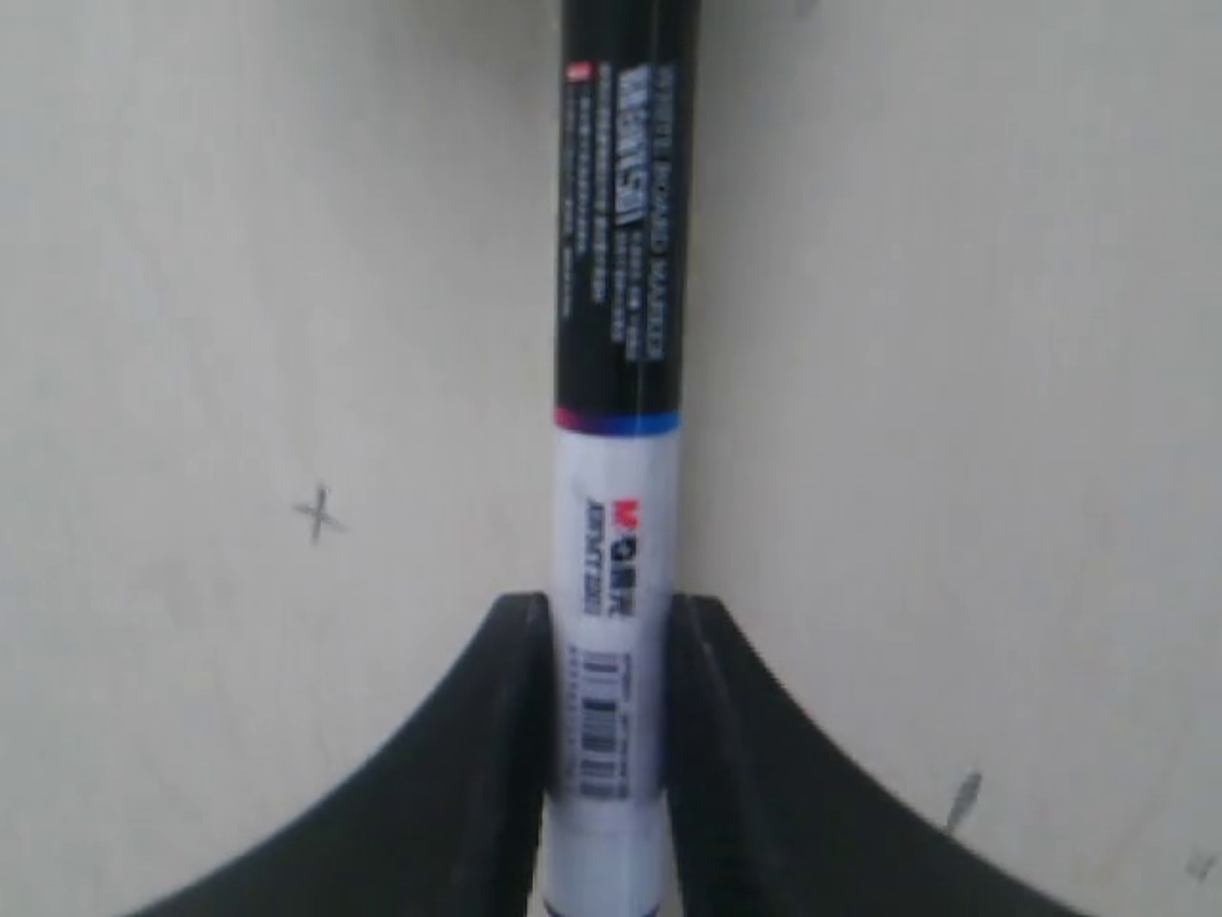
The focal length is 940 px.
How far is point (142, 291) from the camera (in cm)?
14.4
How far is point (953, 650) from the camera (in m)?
0.128
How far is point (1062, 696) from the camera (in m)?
0.126
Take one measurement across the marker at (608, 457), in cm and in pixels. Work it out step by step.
Actual size ≈ 1.3 cm
Opposite edges: (556, 456), (676, 460)
Size in pixels = √((676 − 556)² + (460 − 456)²) = 120 px
